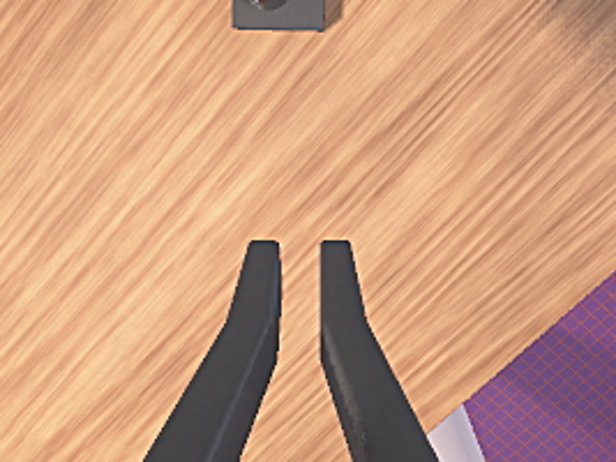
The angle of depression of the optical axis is 71 degrees.
